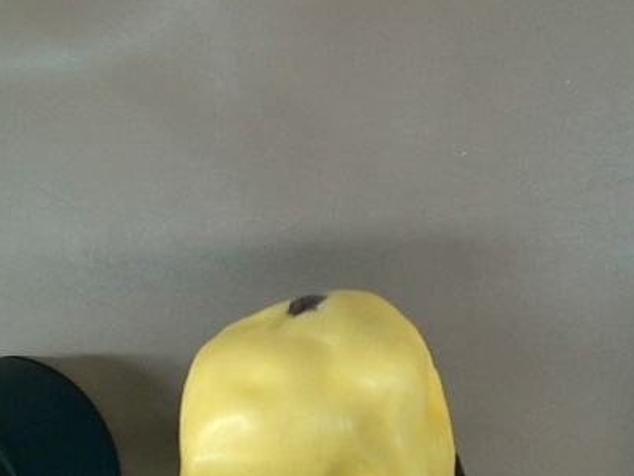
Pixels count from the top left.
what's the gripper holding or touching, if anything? can't tell for sure, maybe the lumpy yellow thing
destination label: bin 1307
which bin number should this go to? bin 1307
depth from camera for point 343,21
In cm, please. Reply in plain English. The scene depth at point 343,21 is 35 centimeters.
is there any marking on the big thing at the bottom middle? yeah, it has a small dark brown spot near its top edge.
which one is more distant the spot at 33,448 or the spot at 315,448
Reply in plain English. Between the spot at 33,448 and the spot at 315,448, the more distant from the lens is the spot at 33,448.
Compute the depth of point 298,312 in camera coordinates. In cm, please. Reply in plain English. From the lens, point 298,312 is about 13 centimeters away.
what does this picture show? a shiny, lumpy yellow object and part of a dark rounded object at the bottom of the view, with a plain grey surface behind them.
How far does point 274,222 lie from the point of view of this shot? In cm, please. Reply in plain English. From the viewpoint of this photo, point 274,222 is 36 centimeters away.
